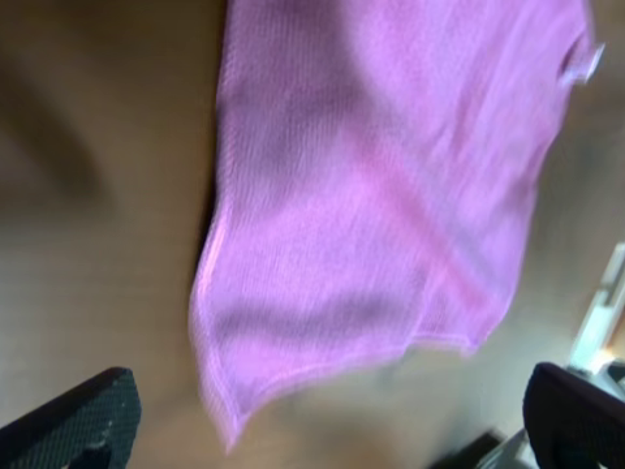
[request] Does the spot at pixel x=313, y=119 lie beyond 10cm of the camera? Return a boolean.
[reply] true
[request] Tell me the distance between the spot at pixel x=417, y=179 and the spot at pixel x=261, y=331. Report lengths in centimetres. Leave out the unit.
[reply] 10.8
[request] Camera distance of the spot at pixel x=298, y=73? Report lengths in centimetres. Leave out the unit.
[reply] 15.7
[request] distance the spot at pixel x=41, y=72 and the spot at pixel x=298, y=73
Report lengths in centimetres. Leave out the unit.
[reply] 8.2
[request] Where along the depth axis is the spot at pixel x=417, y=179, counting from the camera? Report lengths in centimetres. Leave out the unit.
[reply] 21.5
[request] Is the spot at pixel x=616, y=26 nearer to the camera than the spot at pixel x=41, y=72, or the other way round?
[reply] spot at pixel x=41, y=72
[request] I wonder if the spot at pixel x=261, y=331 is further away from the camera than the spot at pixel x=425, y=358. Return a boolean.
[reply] false
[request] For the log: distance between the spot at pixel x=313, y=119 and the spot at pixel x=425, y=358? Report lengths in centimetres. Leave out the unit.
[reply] 24.1
